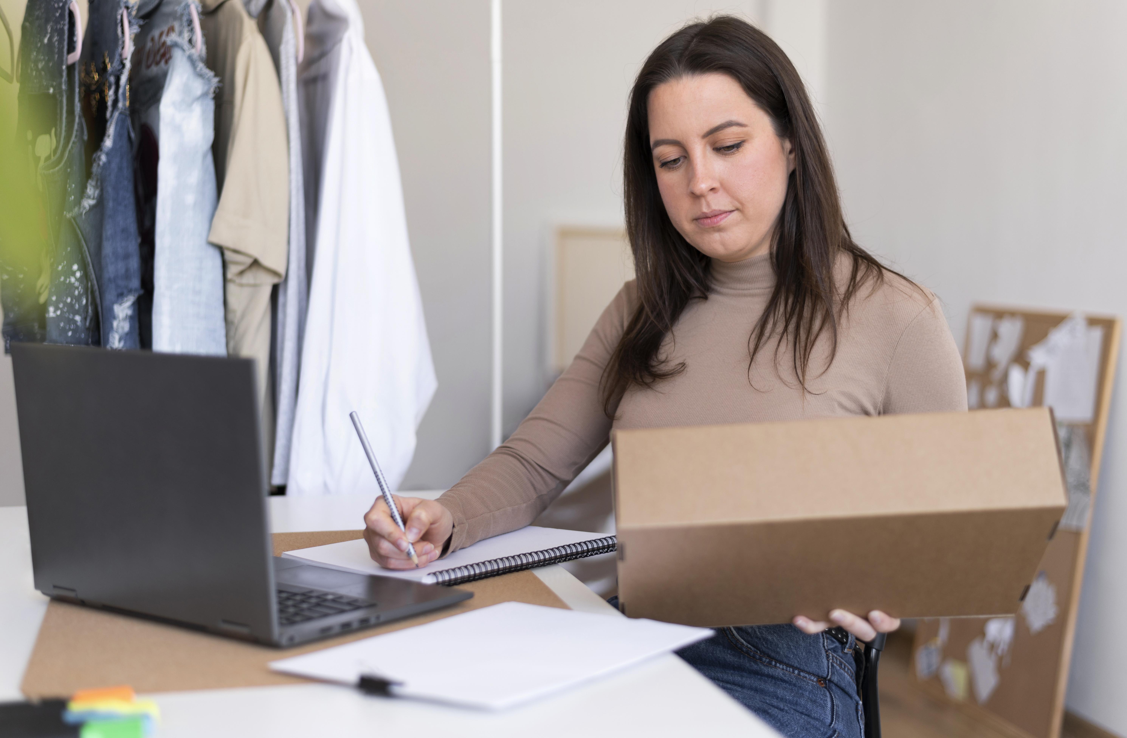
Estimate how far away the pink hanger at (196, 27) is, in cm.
151.3
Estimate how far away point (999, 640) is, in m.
2.318
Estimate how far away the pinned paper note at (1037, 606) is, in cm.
223.0
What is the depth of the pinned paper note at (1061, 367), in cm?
222.3
